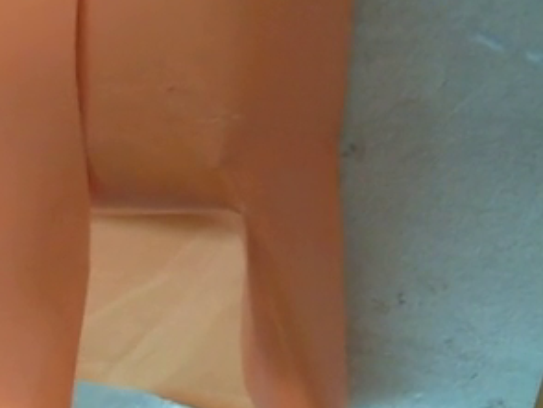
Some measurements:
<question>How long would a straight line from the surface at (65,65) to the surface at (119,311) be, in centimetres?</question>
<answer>9.8 centimeters</answer>
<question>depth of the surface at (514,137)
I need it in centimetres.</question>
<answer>15.0 centimeters</answer>
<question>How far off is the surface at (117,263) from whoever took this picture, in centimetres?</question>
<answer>18.4 centimeters</answer>
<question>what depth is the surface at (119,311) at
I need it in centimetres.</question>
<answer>18.6 centimeters</answer>
